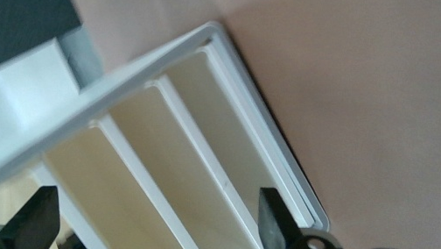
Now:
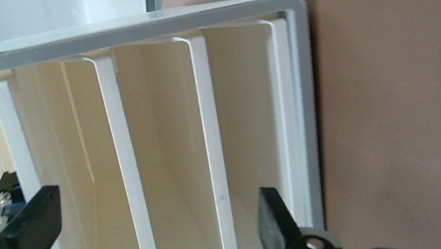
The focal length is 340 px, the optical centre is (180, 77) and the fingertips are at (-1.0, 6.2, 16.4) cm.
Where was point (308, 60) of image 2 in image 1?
[240, 63]
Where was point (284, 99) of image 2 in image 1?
[237, 98]
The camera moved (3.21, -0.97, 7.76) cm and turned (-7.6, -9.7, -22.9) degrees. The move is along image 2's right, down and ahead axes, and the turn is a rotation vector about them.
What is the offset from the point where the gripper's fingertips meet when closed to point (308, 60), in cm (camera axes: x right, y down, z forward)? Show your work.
In image 1: (240, 63)
Lens distortion: small
Corrected for the turn = (240, 63) rotated by (7.6, 9.7, 22.9) degrees = (311, 55)
Disparity in y = 55 - 60 = -5 px, too small to triangulate
Depth ~ 26.1 cm
Right of the camera = (x - centre x) * depth / focal length = (308 - 180) * 26.1 / 340 = 9.8 cm
Down from the camera = (y - centre y) * depth / focal length = (60 - 77) * 26.1 / 340 = -1.3 cm
From the fingertips = (right, down, depth) - fingertips = (9.8, -1.3, 26.1) - (-1.0, 6.2, 16.4) = (10.8, -7.5, 9.7) cm
Between the fingers? no
